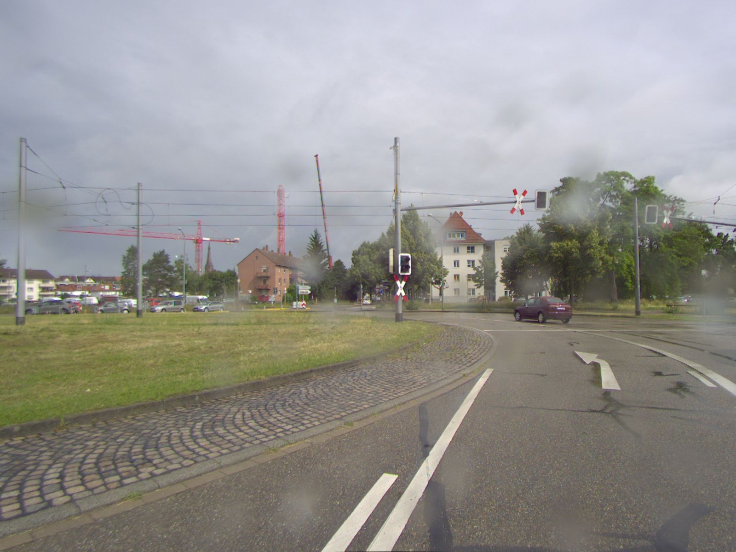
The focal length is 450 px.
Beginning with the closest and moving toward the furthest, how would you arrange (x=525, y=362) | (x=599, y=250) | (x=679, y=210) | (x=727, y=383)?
(x=727, y=383)
(x=525, y=362)
(x=599, y=250)
(x=679, y=210)

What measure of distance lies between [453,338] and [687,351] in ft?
18.9

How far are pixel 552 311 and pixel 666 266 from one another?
3614cm

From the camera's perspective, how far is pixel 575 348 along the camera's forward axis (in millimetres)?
10955

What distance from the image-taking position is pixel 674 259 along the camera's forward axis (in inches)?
1881

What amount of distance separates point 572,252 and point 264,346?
33562mm

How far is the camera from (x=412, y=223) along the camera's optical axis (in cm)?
5403

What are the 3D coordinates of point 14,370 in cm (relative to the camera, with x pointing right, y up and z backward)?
(-554, -142, -746)

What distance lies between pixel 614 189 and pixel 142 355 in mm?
44665

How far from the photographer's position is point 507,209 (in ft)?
73.8

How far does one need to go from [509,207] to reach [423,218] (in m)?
31.0

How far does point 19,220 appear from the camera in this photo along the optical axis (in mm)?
22480

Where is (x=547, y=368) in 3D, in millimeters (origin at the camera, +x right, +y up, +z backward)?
(3392, -1676, -8365)

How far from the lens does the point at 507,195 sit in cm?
2265

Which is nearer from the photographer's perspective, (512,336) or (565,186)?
(512,336)

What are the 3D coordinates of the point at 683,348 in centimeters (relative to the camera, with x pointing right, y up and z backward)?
(819, -180, -1127)

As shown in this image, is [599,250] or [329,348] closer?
[329,348]

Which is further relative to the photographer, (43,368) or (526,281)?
(526,281)

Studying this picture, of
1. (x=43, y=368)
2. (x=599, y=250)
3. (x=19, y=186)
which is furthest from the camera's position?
(x=599, y=250)

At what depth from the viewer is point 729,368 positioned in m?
8.49

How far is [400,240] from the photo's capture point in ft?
171

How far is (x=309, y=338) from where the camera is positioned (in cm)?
1182

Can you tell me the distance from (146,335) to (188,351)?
4189 mm
